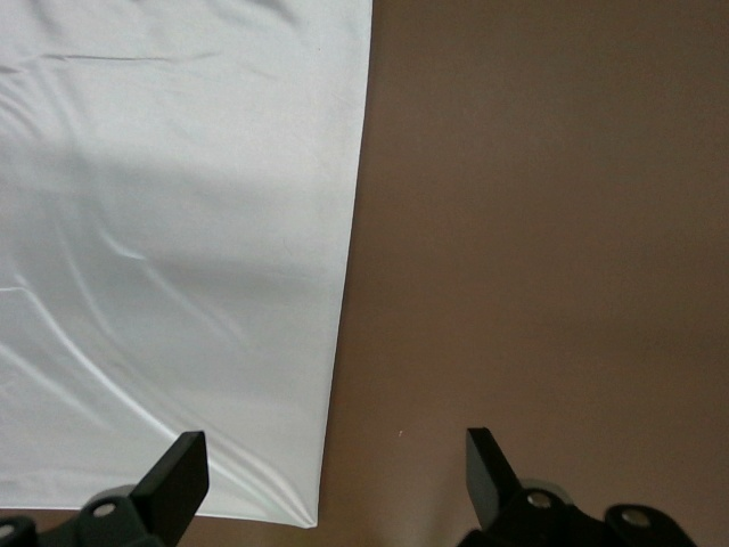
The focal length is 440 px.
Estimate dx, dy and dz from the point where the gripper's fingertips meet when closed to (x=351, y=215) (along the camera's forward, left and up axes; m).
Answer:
(0.303, 0.006, 0.122)

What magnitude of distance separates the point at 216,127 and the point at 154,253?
0.152 metres

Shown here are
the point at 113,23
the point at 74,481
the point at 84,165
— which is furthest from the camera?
the point at 74,481

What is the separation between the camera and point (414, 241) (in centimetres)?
47.7

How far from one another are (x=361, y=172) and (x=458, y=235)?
4.85 inches

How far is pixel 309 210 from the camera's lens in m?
0.465

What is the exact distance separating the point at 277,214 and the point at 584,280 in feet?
1.142

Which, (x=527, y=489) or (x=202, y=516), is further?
(x=202, y=516)

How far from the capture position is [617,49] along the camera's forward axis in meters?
0.428

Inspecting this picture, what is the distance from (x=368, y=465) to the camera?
556mm

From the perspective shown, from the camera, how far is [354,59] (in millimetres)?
424

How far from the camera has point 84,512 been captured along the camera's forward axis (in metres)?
0.103

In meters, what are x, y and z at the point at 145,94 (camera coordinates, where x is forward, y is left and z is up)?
(0.429, 0.218, 0.178)

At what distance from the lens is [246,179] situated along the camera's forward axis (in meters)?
0.455

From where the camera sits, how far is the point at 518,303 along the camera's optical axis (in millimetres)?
499

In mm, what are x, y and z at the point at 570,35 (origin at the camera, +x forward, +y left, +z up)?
(424, -197, 232)

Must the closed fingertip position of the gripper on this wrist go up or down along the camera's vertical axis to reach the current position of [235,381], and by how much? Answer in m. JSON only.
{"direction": "down", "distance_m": 0.065}

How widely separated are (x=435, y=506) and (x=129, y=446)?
0.397 metres

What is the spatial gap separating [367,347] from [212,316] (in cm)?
17.9

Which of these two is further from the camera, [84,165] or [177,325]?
[177,325]

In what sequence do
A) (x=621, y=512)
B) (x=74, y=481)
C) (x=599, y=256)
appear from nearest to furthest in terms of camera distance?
(x=621, y=512) → (x=599, y=256) → (x=74, y=481)

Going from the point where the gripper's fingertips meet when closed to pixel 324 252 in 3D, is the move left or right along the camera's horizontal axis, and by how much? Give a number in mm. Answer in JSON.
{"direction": "left", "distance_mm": 36}

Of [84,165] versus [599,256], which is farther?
[599,256]

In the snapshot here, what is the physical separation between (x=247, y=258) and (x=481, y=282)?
0.847ft

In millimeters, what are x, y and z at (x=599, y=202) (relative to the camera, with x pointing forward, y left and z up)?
(469, -249, 78)

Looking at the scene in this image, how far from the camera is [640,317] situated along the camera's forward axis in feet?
1.664

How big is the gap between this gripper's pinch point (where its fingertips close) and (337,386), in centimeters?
36.9
